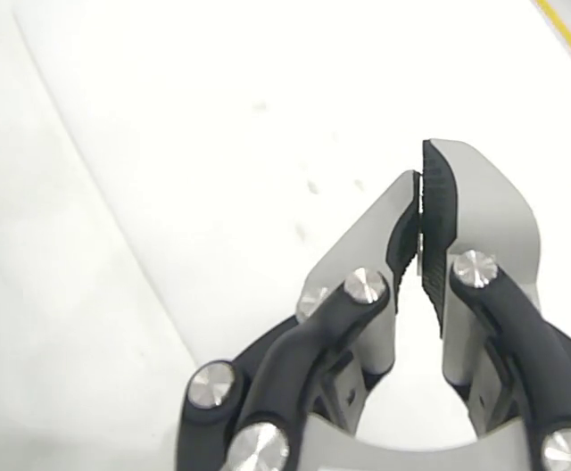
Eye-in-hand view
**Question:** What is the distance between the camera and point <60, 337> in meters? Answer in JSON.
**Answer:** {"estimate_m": 0.177}

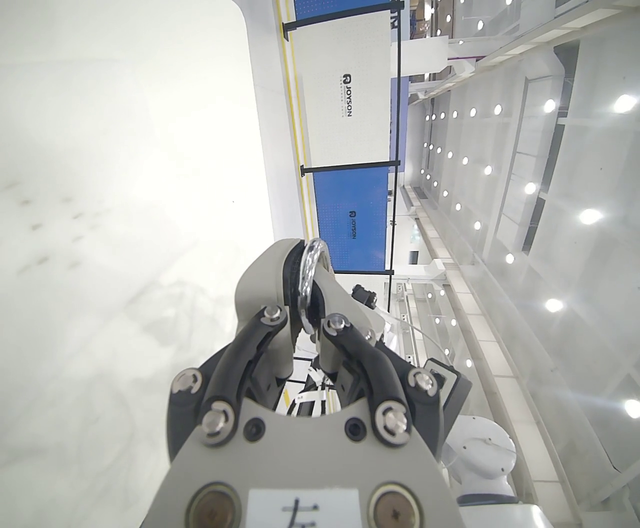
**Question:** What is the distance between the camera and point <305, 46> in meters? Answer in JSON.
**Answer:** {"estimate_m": 2.368}

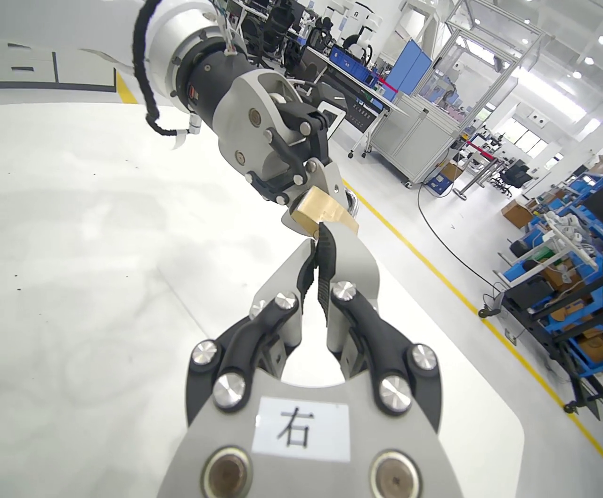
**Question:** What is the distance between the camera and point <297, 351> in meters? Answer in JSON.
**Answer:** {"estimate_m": 0.298}

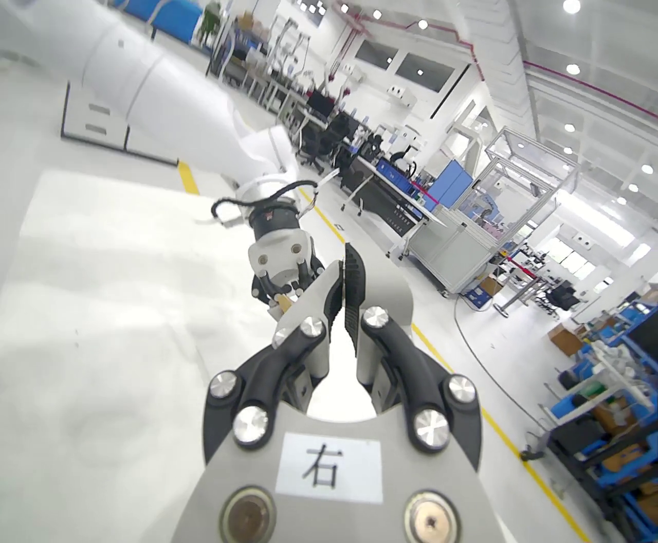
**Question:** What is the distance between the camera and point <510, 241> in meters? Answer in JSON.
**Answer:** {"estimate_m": 3.186}

